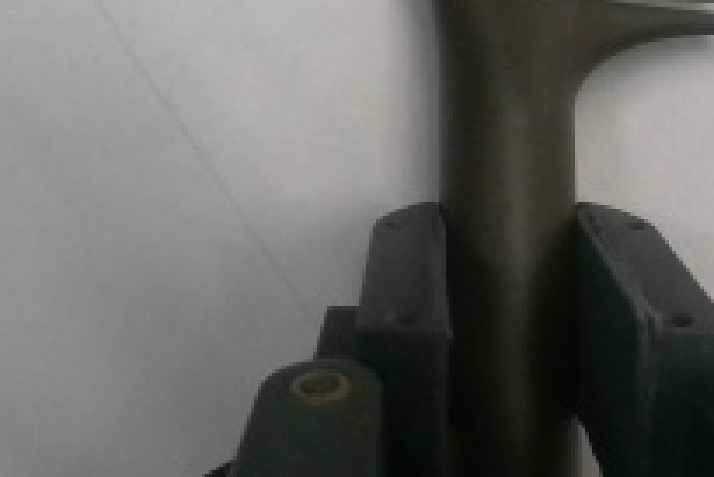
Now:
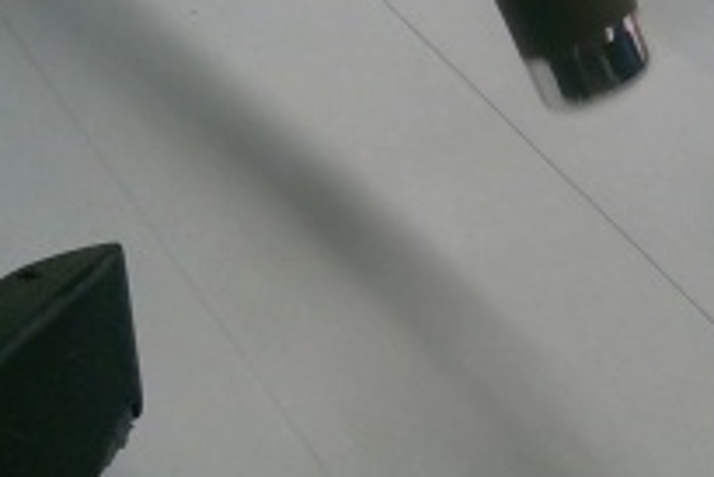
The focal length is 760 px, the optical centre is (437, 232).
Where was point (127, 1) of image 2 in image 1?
out of view
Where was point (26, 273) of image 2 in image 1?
on the gripper
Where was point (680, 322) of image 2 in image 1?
out of view
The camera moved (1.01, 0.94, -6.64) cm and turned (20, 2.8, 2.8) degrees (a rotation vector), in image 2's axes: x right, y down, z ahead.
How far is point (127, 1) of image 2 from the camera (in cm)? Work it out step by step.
In image 1: out of view, so can't triangulate
Estimated depth ≈ 22.3 cm
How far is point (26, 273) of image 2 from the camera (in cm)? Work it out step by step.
In image 1: it moves with the camera, so can't triangulate
Estimated depth ≈ 8.3 cm
